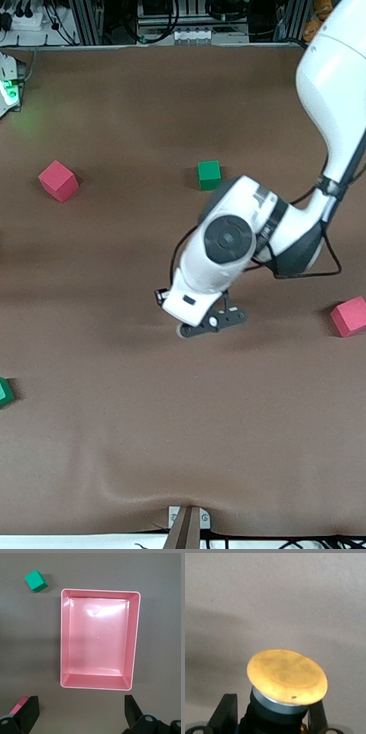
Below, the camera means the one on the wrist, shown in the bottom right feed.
> Would the round orange cap @ <286, 677> go between two walls 2 centimeters apart? Write 1 for yes and 0 for no.
0
> Where along the depth axis is the round orange cap @ <286, 677>, counting from the camera? Tell me briefly.
The range from the camera to the round orange cap @ <286, 677> is 12.6 centimeters.
